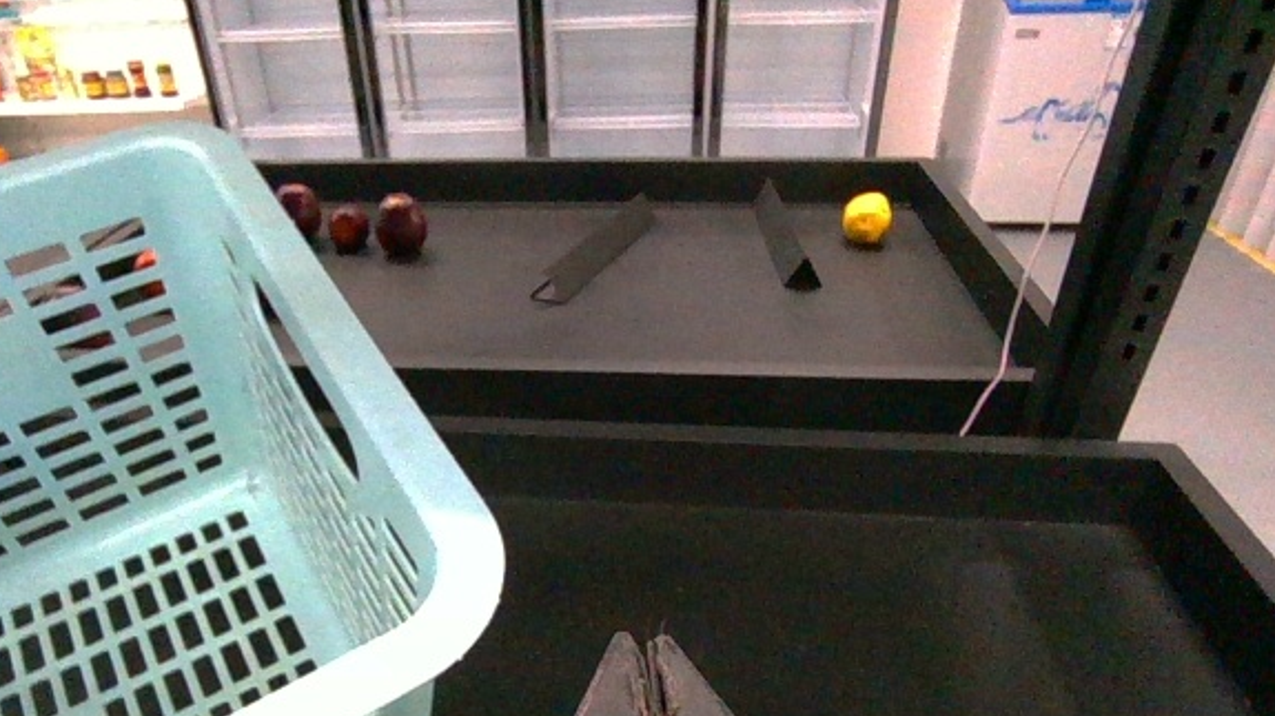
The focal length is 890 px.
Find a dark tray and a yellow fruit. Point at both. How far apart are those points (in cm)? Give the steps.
Dark tray: pixel (859, 570), depth ~ 69.6 cm
Yellow fruit: pixel (870, 218), depth ~ 125.2 cm
Difference in the image plane ~ 48.1 cm
Depth difference = 125.2 - 69.6 = 55.6 cm
Straight-line distance = sqrt(difference in the image plane**2 + depth difference**2) = sqrt(48.1**2 + 55.6**2) = 73.5 cm
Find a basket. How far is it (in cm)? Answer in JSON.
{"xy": [196, 484], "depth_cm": 46.7}
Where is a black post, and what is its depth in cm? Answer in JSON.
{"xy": [1147, 174], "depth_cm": 63.5}
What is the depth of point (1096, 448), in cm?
72.1
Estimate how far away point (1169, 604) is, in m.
0.652
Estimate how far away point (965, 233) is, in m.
1.156
